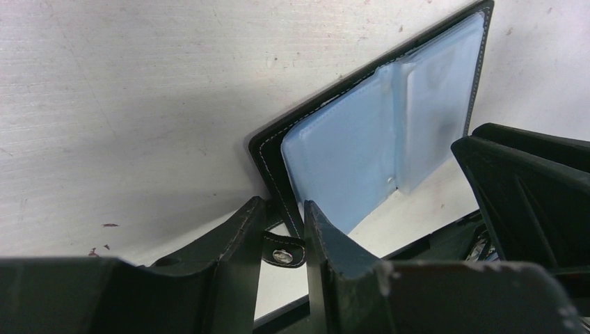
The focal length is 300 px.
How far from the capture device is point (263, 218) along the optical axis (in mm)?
142

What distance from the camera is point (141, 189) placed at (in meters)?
0.121

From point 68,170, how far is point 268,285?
5.58 inches

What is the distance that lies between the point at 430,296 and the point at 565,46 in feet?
1.085

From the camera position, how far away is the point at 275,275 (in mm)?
202

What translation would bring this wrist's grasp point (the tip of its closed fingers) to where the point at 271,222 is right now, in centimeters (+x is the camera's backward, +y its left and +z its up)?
(-1.8, 0.7, -1.2)

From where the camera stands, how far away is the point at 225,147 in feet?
0.430

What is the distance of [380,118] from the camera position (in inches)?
6.42

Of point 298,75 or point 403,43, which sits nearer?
point 298,75

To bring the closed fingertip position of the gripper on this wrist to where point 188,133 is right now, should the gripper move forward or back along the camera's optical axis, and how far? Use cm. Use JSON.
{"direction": "back", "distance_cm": 3.1}

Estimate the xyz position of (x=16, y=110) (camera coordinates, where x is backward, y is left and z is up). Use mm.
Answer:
(-87, 81, 18)

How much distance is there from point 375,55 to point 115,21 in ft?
0.365

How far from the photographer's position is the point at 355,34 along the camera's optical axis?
13.6 cm

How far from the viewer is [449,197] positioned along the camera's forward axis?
11.33 inches

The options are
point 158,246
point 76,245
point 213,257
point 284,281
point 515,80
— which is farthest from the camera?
point 515,80

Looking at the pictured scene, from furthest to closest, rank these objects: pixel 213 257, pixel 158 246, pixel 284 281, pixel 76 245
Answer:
pixel 284 281
pixel 158 246
pixel 76 245
pixel 213 257

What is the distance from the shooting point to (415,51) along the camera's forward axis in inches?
6.05

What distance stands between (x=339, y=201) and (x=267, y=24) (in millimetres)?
102

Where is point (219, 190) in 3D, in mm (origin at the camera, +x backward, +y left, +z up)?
(-142, 35, -9)

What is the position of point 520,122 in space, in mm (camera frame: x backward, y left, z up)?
(-285, -217, 46)

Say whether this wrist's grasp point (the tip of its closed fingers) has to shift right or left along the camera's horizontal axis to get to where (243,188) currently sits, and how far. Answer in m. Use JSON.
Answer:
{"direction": "left", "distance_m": 0.020}

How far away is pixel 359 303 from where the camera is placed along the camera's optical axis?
0.037 meters

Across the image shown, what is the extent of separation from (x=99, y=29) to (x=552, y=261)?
0.733ft

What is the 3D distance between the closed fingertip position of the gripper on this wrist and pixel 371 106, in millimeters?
68

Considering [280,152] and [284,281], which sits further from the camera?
[284,281]

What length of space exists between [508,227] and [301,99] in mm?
140
